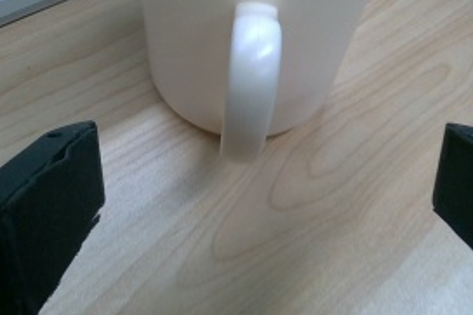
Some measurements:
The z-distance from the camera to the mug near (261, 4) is 0.100m.
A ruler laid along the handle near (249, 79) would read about 0.042m.
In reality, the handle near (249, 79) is 0.012m wide.
